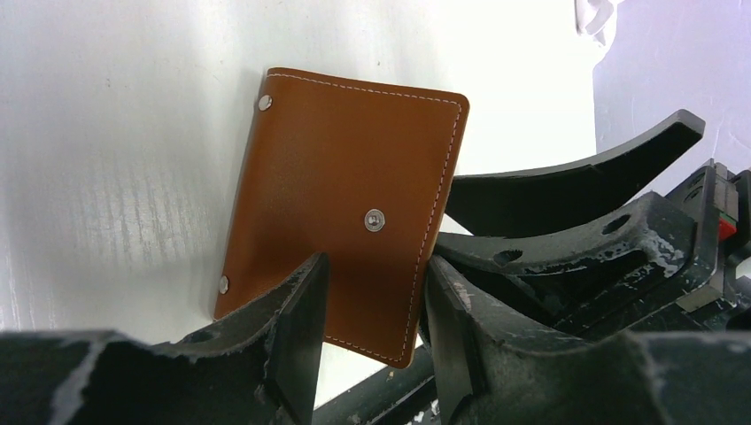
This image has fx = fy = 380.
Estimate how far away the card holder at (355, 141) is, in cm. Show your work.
True span: about 7.7 cm
Edge pixels: (240, 188), (436, 232)
Span in pixels = sqrt((436 - 240)^2 + (232 - 188)^2) = 201 px
Distance from the camera = focal length * true span / span in pixels = 380 * 7.7 / 201 = 14.6 cm
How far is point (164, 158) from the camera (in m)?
0.131
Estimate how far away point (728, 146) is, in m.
0.526
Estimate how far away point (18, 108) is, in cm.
10.4
